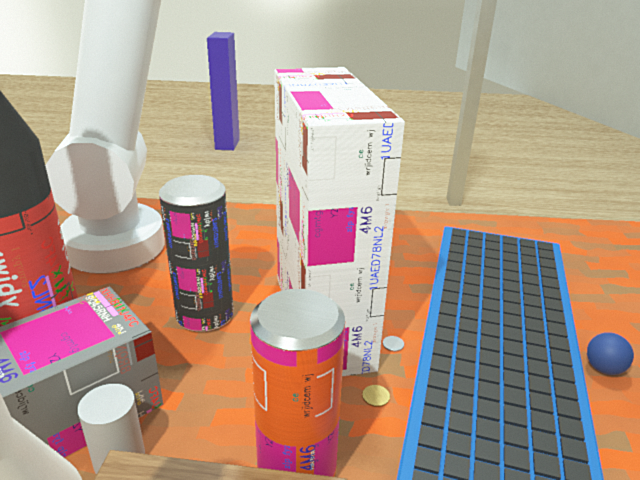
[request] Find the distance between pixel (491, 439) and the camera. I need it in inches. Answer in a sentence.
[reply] Pixel (491, 439) sits about 14.8in away.
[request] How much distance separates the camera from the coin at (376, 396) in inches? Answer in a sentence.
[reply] I'd say 16.7in.
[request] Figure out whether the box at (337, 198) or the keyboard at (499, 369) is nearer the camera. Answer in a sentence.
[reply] The closer one is the box.
